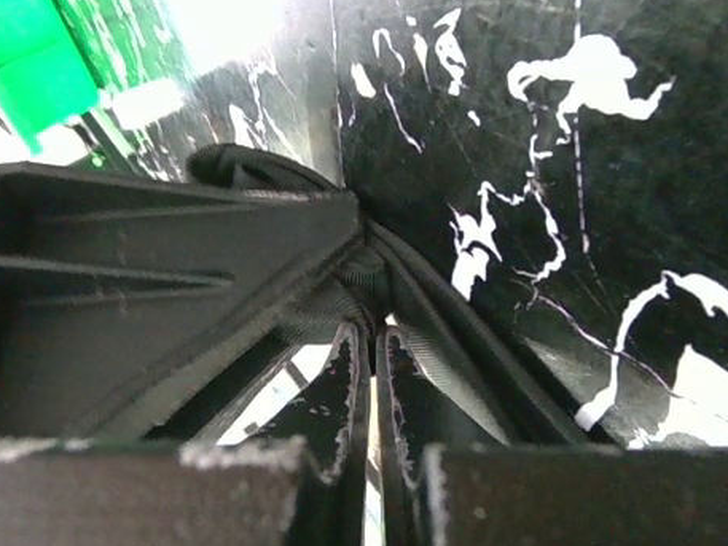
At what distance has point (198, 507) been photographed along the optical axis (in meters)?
0.04

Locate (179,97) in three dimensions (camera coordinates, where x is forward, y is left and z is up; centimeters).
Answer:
(25.0, 7.4, 7.0)

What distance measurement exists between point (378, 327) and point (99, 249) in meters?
0.07

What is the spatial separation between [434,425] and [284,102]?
0.10m

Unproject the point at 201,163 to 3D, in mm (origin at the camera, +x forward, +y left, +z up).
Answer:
(163, 42, 29)

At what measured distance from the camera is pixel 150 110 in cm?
31.6

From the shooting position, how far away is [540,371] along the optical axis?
0.400ft

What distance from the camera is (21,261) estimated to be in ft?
0.40

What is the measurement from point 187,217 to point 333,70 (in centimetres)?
4.7

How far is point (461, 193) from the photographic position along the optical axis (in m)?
0.11

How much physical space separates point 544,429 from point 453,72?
0.231 feet

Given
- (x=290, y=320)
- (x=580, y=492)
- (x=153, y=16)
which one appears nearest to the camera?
(x=580, y=492)

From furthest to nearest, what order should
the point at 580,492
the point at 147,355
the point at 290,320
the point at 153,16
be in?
the point at 153,16
the point at 290,320
the point at 147,355
the point at 580,492

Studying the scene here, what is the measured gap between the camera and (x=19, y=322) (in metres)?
0.13

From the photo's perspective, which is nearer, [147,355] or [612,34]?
[612,34]

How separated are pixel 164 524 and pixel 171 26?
0.670 feet

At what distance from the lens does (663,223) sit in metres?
0.07

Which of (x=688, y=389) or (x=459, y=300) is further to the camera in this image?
(x=459, y=300)

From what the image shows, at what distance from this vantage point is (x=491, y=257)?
0.11m

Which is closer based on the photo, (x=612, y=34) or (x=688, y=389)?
(x=612, y=34)

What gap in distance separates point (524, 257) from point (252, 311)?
0.186ft

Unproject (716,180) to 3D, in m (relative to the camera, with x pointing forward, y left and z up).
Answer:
(0.065, -0.038, 0.010)

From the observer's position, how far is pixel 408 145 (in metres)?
0.12
